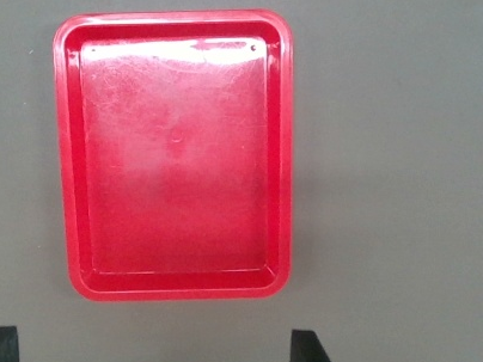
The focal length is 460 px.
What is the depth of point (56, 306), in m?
0.588
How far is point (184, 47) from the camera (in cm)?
53.7
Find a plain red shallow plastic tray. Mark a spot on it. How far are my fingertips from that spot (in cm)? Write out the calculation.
Where the fingertips would meet: at (159, 339), depth: about 16.4 cm
Plain red shallow plastic tray: at (175, 100), depth: about 54.7 cm
Forward = object depth - fingertip depth = 54.7 - 16.4 = 38.3 cm
Right of the fingertips: about -0.6 cm
Down from the fingertips: about -14.3 cm
Distance = sqrt(forward^2 + right^2 + down^2) = sqrt(38.3^2 + (-0.6)^2 + (-14.3)^2) = 40.9 cm
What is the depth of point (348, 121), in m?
0.551
